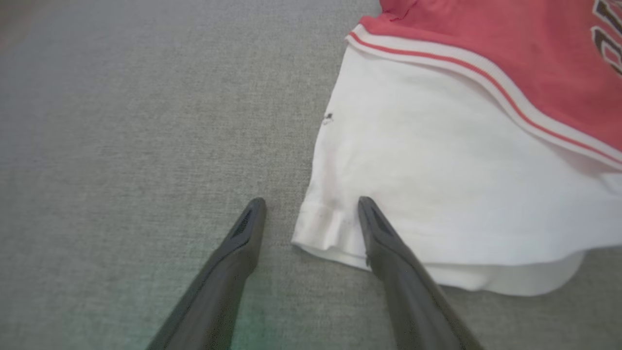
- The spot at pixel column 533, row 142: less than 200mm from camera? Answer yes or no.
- yes
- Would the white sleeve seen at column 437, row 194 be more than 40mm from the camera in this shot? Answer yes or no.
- yes
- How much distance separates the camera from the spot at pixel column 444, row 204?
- about 98mm
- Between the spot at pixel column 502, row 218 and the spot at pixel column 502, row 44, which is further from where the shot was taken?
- the spot at pixel column 502, row 44
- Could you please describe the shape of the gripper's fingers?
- They are long and narrow, tapering to rounded tips.
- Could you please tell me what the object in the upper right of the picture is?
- It is a piece of red and white fabric that looks like a garment.
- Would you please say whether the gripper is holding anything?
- The gripper is open and doesn't appear to be holding anything, though its fingers are on either side of a white fabric corner.
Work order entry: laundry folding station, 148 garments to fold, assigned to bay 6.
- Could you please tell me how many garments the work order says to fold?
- The work order says to fold 148 garments.
